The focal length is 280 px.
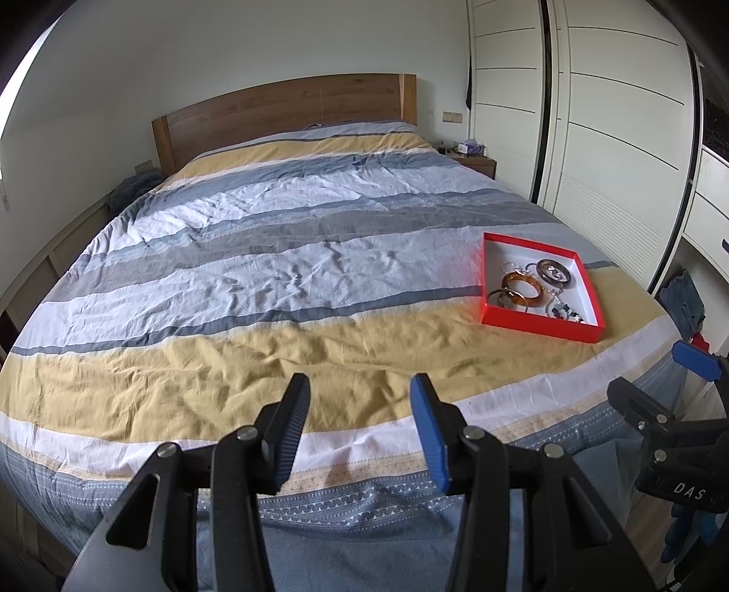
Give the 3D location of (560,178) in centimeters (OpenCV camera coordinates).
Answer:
(109.4, -70.5, 112.5)

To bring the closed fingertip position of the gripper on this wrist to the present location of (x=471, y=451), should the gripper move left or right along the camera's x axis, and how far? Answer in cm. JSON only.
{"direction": "right", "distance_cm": 3.1}

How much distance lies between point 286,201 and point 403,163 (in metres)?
0.601

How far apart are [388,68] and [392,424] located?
209.9 cm

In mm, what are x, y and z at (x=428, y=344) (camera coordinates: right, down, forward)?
(85, 48, 343)

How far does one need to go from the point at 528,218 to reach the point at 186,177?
157.0cm

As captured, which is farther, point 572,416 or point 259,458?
point 572,416

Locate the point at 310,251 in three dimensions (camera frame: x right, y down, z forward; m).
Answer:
(-0.097, -0.105, 0.518)

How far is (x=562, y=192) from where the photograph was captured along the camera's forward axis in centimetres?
114.6

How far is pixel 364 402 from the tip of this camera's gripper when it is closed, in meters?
0.171

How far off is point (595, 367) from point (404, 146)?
1.437 meters

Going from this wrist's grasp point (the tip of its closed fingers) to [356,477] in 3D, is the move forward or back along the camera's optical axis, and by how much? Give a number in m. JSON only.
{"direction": "forward", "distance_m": 0.085}

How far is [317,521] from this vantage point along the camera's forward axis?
177mm

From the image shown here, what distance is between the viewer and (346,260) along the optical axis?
1.619 ft

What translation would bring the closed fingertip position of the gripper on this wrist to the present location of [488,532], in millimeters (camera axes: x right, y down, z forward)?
(27, 12, -91)

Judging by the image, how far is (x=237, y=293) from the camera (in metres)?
0.433

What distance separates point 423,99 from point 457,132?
15.94 inches

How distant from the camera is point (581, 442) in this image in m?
0.211

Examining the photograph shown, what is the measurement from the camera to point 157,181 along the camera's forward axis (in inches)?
55.72

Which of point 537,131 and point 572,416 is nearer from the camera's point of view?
point 572,416

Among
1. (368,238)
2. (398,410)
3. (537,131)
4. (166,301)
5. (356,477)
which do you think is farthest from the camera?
(537,131)

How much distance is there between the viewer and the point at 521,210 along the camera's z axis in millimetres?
663

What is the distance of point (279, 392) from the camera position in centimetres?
29.2

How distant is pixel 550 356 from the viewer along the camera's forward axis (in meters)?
0.307

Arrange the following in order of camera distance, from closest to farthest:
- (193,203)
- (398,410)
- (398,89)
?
(398,410), (193,203), (398,89)

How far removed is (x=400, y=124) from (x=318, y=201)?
119.1 centimetres
